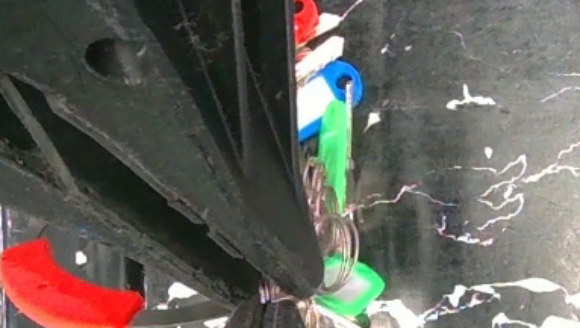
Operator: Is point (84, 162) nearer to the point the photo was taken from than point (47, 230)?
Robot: Yes.
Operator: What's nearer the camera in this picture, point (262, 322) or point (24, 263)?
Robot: Point (262, 322).
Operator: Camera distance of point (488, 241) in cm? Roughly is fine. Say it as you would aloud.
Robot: Twenty-three centimetres.
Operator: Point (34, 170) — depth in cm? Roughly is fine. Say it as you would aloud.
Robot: Eleven centimetres.
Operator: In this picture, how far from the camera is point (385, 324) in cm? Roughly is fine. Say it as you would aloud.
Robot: Twenty-four centimetres.
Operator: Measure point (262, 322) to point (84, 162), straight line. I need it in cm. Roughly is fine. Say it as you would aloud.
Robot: Four centimetres.
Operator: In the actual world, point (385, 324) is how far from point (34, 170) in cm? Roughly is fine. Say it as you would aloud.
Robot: Sixteen centimetres.
